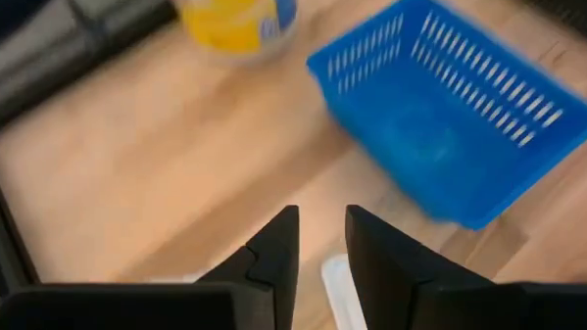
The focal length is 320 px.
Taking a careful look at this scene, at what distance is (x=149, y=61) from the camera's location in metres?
0.308

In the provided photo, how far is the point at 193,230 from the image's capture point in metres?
0.236

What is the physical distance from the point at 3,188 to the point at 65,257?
9.3 cm

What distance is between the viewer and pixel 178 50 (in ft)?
1.015

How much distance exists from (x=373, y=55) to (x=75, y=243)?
276 millimetres

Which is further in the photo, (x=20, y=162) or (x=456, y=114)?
(x=20, y=162)

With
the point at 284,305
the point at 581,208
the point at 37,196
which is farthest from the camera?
the point at 37,196

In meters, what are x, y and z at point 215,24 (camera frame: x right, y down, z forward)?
(-0.062, -0.112, 0.252)

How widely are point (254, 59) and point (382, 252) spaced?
0.251 meters

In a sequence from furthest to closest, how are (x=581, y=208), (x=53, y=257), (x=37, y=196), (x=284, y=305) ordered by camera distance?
(x=37, y=196), (x=53, y=257), (x=581, y=208), (x=284, y=305)

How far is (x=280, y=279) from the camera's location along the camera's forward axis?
0.063m

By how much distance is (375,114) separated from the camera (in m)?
0.258

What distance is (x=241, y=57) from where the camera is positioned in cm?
28.3

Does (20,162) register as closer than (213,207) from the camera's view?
No

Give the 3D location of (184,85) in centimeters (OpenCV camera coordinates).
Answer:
(-10.0, -7.3, 29.2)

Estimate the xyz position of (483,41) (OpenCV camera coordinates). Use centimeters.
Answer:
(13.0, -8.4, 21.4)

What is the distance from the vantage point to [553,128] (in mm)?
208

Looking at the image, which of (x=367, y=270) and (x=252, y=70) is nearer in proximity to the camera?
(x=367, y=270)

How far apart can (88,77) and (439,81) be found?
1.060 ft

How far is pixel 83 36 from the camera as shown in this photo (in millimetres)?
292

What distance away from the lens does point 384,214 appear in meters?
0.227

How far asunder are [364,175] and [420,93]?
0.087 metres

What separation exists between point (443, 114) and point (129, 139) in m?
0.263
